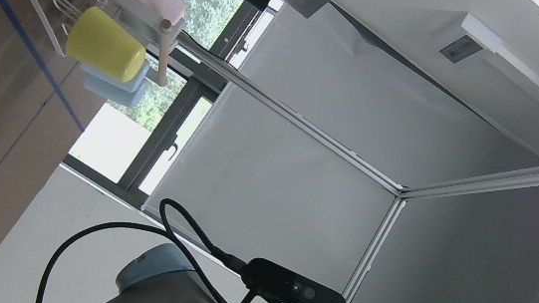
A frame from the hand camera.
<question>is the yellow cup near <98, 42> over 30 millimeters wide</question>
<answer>Yes.</answer>
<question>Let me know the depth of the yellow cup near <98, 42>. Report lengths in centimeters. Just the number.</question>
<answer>59.7</answer>
